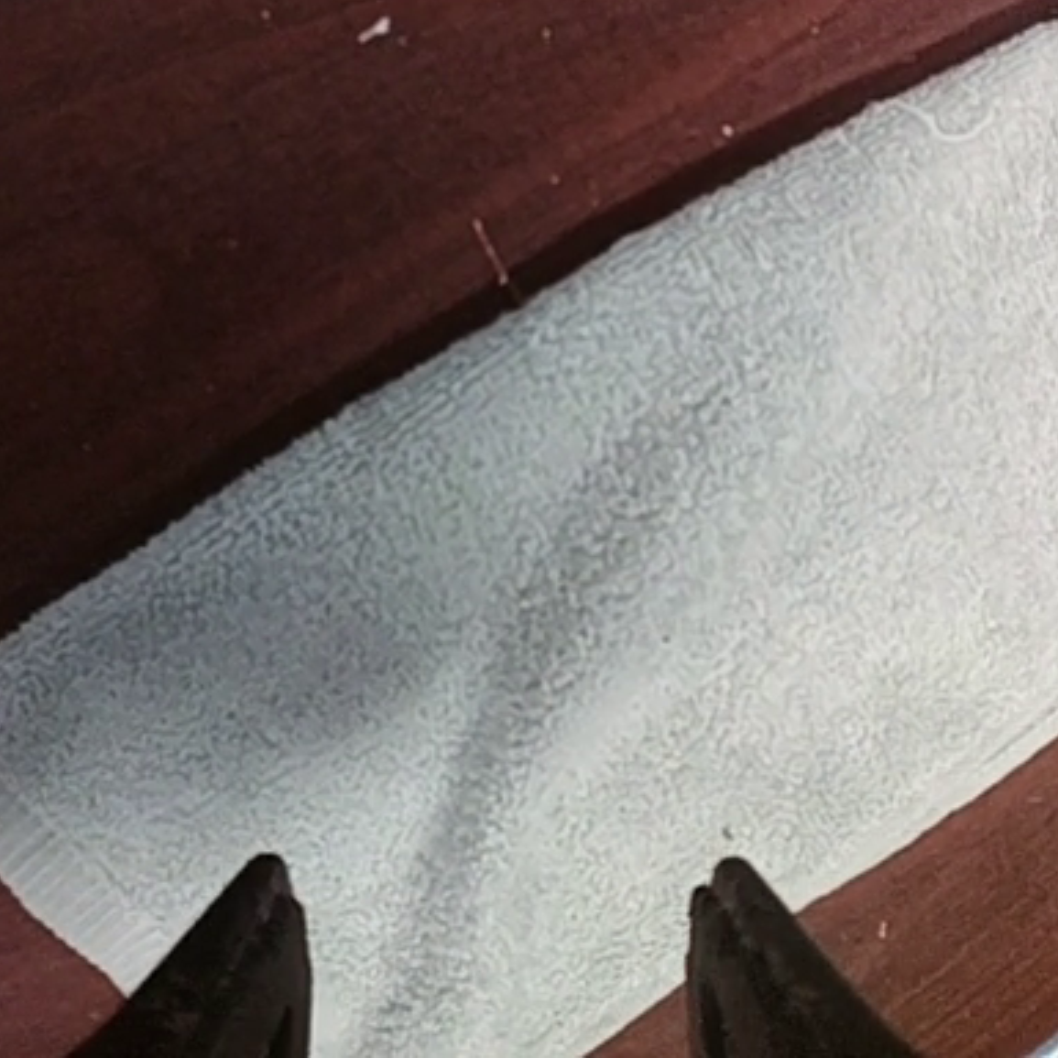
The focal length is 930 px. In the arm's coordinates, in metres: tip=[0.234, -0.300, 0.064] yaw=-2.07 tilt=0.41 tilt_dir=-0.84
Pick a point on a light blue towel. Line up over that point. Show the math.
Light blue towel: at (743, 550)
Where the gripper would land: (451, 742)
Offset right in the picture ~ 0.048 m
Offset up in the picture ~ 0.031 m
Picture right, in the arm's axes = (cos(yaw), sin(yaw)) = (cos(-2.07), sin(-2.07)) = (-0.479, -0.878)
Picture up, in the arm's axes = (-sin(yaw), cos(yaw)) = (0.878, -0.479)
Move = offset right * picture right + offset up * picture up = 0.048 * (-0.479, -0.878) + 0.031 * (0.878, -0.479) = (0.004, -0.057) m
Target = tip + move = (0.234, -0.300) + (0.004, -0.057) = (0.238, -0.357) m
Length of the move = sqrt(0.004**2 + (-0.057)**2) = 0.057 m
Already lined up (within 0.02 m)? 0.057 >= 0.02, so no
